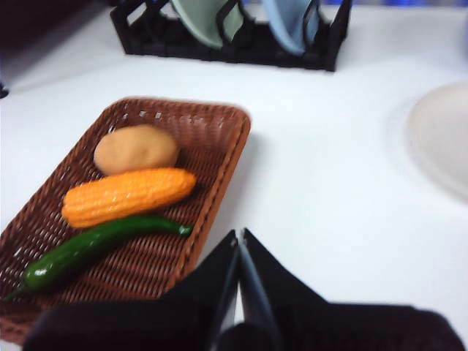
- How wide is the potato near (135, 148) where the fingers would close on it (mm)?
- approximately 50mm
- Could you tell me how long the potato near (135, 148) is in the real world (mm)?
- approximately 90mm
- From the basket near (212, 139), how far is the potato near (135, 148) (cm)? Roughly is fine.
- approximately 10cm
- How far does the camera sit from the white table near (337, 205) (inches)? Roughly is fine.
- approximately 15in
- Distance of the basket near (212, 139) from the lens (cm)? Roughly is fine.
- approximately 42cm
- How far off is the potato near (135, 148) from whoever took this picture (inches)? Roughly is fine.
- approximately 14in
